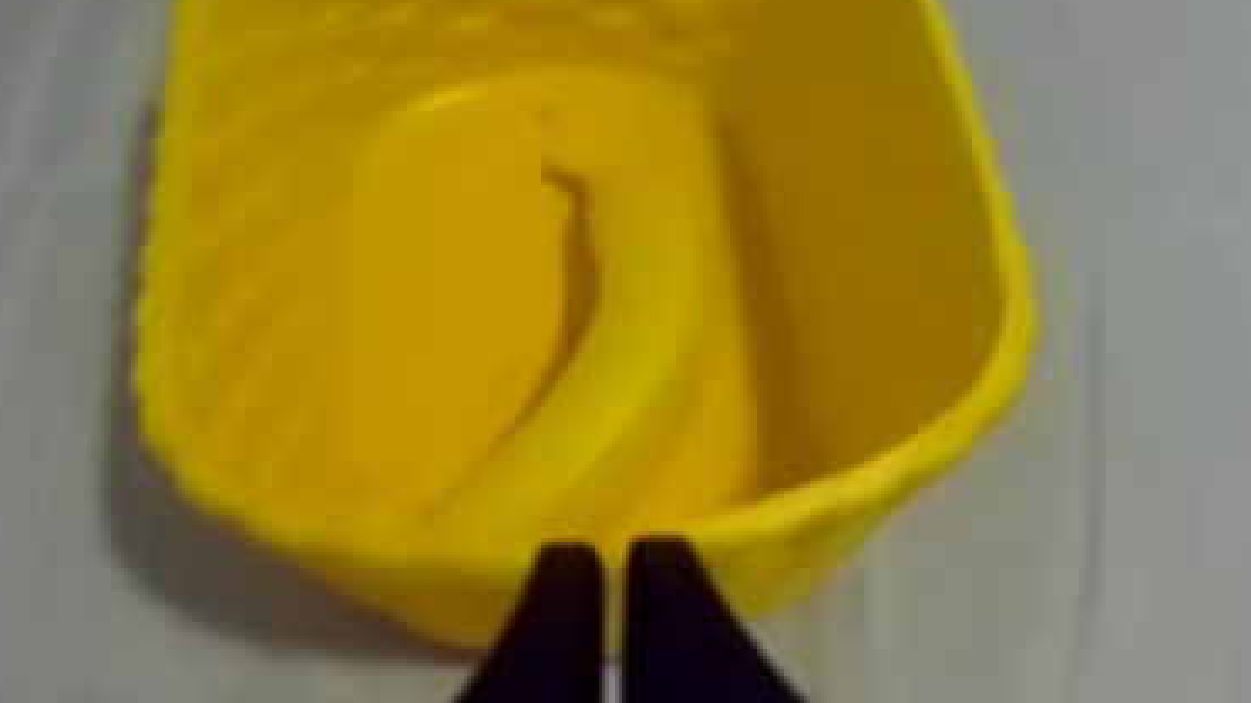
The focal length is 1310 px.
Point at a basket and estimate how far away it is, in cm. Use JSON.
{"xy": [583, 257], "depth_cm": 40.4}
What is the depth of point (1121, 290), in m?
0.413
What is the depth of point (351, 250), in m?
0.399
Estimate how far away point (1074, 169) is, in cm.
44.2
